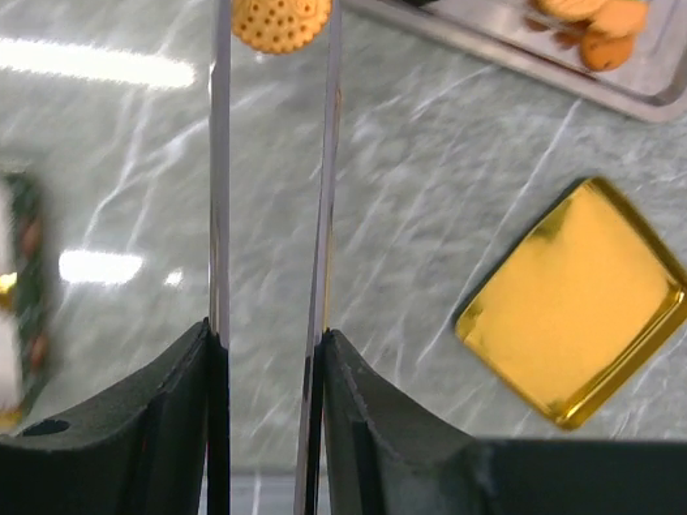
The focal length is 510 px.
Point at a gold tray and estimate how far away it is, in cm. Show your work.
Pixel: (587, 297)
Endpoints: (504, 379), (653, 231)
Size in the image = sqrt((653 - 504)^2 + (379 - 231)^2) = 210 px
Actual size: about 17.6 cm
Depth = focal length * actual size / size in the image = 510 * 17.6 / 210 = 42.7 cm
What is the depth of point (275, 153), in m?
0.37
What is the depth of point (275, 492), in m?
0.45
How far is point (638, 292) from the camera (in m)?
0.45
